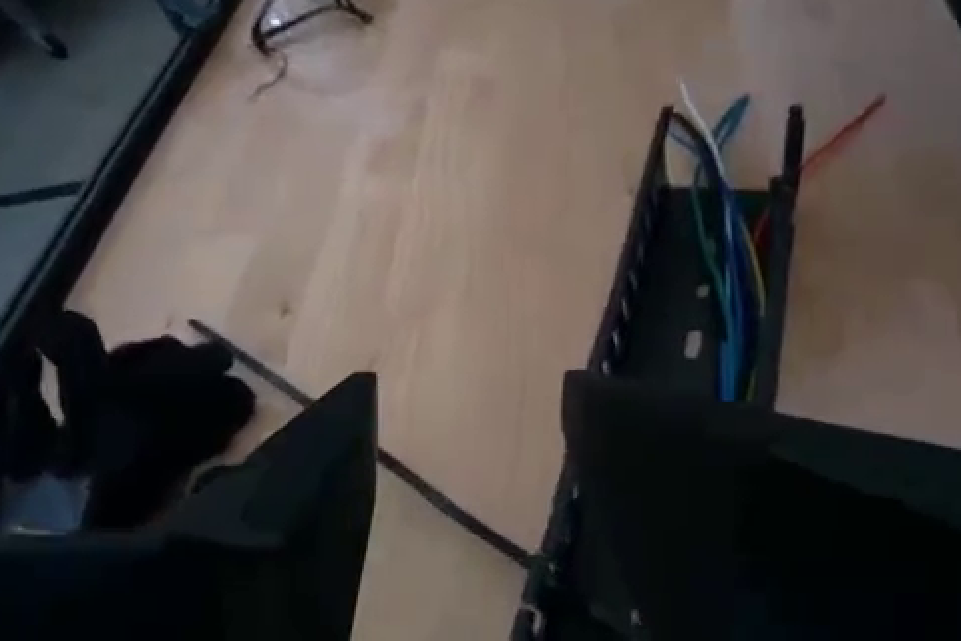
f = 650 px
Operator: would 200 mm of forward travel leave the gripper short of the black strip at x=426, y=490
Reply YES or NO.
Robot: NO
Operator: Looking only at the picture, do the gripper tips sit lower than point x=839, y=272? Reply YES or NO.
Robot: YES
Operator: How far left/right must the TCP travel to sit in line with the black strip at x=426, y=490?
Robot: left: 8 mm
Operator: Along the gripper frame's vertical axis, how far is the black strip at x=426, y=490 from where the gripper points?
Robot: down: 95 mm
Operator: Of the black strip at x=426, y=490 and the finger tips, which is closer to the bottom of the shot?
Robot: the black strip at x=426, y=490
